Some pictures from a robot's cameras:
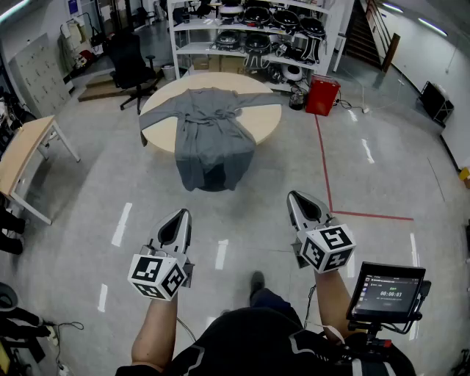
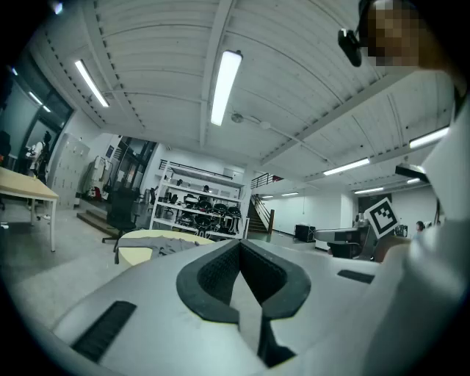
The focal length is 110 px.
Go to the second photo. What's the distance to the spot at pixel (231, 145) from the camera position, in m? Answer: In camera coordinates, the spot at pixel (231, 145) has a depth of 2.92 meters.
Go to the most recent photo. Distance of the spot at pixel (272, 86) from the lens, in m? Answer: The depth of the spot at pixel (272, 86) is 1.22 meters.
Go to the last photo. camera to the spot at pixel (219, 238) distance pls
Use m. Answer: From the lens, the spot at pixel (219, 238) is about 2.55 meters away.
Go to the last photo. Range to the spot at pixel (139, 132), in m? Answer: The distance from the camera to the spot at pixel (139, 132) is 2.38 meters.
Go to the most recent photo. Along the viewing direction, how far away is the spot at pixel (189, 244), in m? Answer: The spot at pixel (189, 244) sits 0.96 meters from the camera.
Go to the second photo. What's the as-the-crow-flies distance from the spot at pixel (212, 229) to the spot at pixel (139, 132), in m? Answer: From the spot at pixel (212, 229) to the spot at pixel (139, 132) it is 3.39 meters.
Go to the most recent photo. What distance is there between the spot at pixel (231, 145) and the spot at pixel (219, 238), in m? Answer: The spot at pixel (219, 238) lies at a distance from the spot at pixel (231, 145) of about 2.45 meters.
